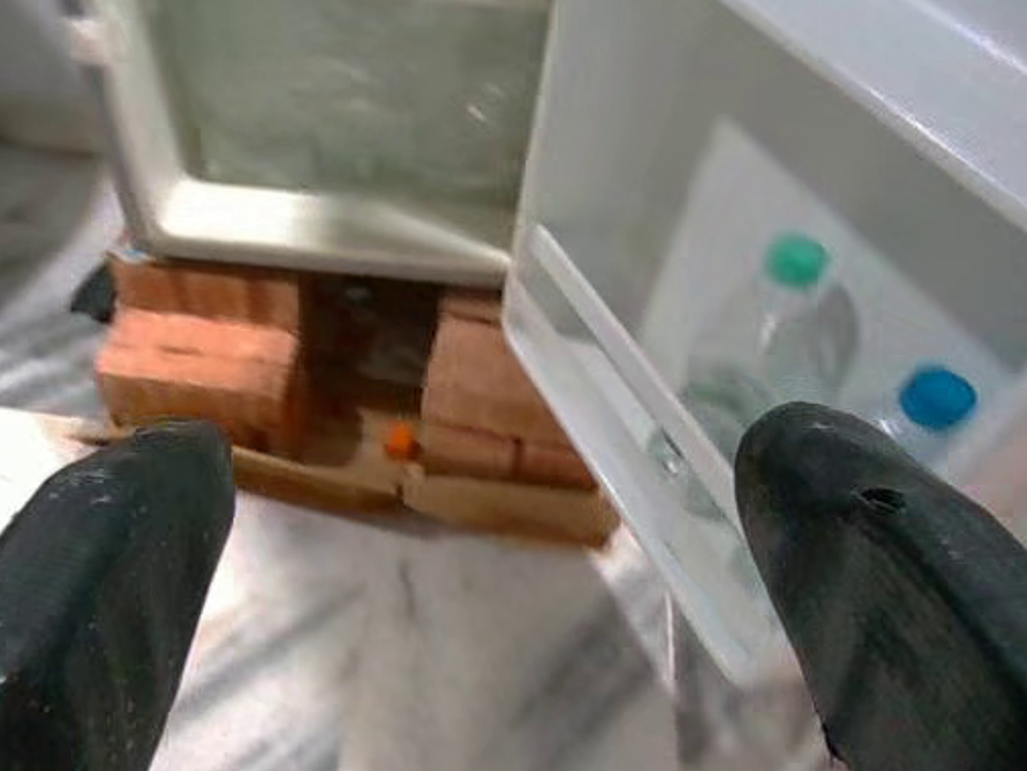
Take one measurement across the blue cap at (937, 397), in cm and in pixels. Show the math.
Real size ≈ 2.7 cm
Endpoints: (921, 426), (952, 371)
Apparent size = sqrt((952 - 921)^2 + (426 - 371)^2) = 63 px
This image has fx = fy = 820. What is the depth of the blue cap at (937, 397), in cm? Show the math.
Depth = focal length * real size / apparent size = 820 * 2.7 / 63 = 35.1 cm
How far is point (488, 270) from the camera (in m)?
0.815
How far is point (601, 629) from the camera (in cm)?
84.8
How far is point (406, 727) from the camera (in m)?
0.780
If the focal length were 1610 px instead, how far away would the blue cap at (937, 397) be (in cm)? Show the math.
Depth = focal length * real size / apparent size = 1610 * 2.7 / 63 = 69.0 cm
